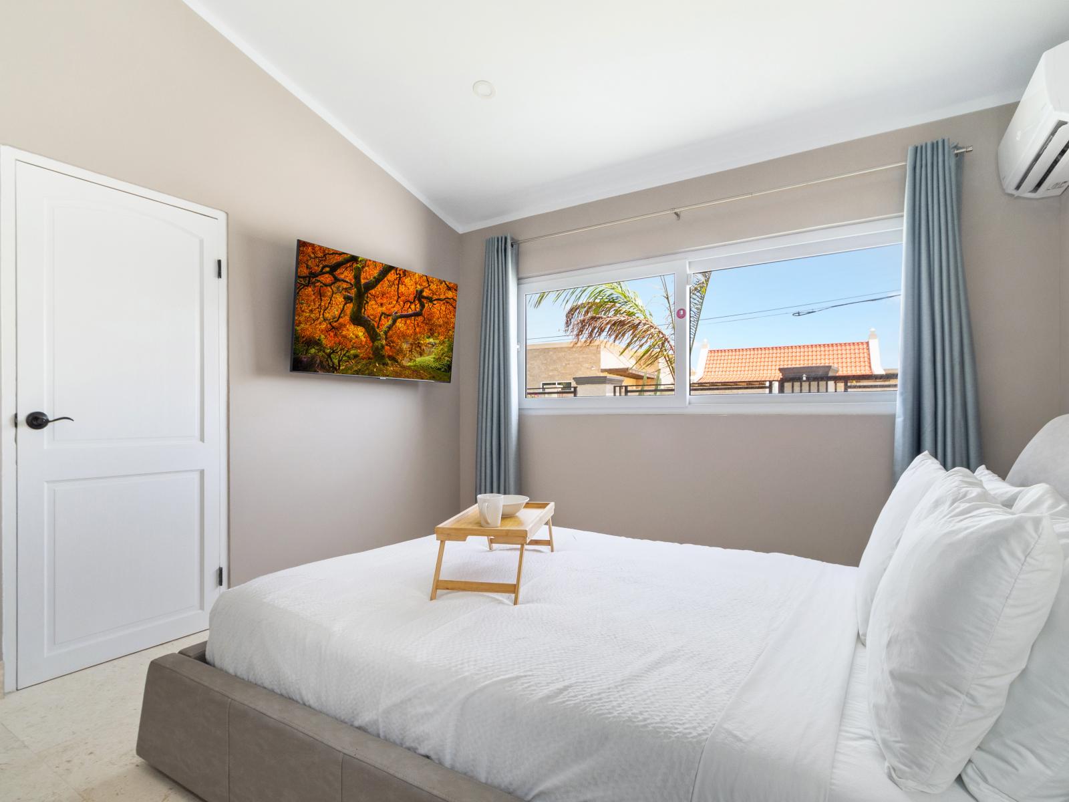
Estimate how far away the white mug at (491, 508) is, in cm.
167.2
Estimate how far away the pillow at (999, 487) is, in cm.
139.6
